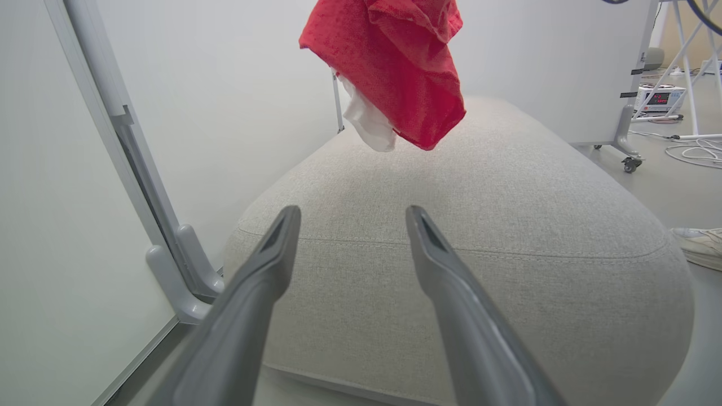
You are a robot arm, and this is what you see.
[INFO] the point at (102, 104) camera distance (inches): 17.5
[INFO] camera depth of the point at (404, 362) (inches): 12.6
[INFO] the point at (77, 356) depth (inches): 15.8
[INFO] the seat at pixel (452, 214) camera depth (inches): 12.0
